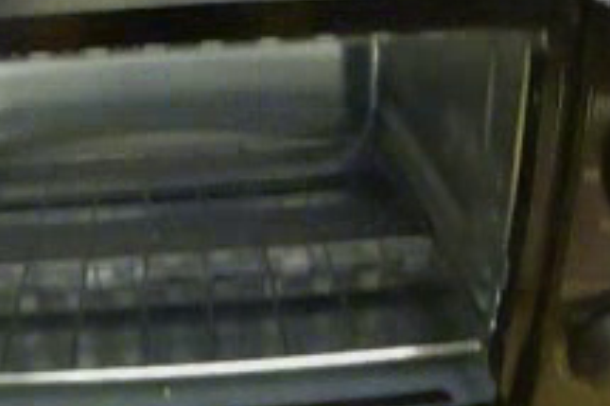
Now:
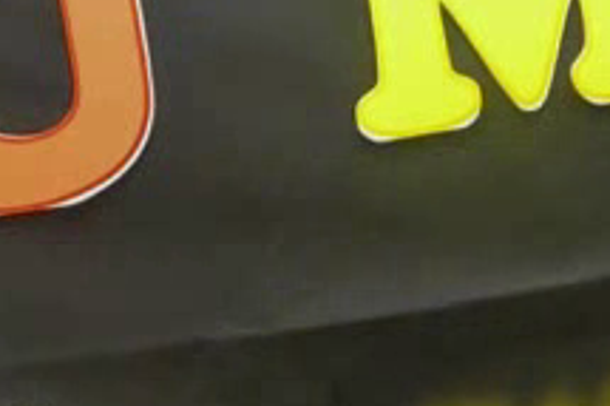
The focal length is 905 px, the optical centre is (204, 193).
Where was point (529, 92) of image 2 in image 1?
out of view
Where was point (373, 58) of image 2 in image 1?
out of view
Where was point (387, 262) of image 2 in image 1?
out of view
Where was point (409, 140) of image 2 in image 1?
out of view
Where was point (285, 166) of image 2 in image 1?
out of view
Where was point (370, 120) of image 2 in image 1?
out of view
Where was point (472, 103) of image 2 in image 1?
out of view
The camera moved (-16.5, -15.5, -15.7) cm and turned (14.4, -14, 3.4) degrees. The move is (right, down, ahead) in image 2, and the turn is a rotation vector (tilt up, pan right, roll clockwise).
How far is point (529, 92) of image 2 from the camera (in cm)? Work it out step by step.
In image 1: out of view, so can't triangulate
Estimated depth ≈ 70.8 cm
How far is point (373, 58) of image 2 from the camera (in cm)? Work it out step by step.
In image 1: out of view, so can't triangulate
Estimated depth ≈ 71.6 cm
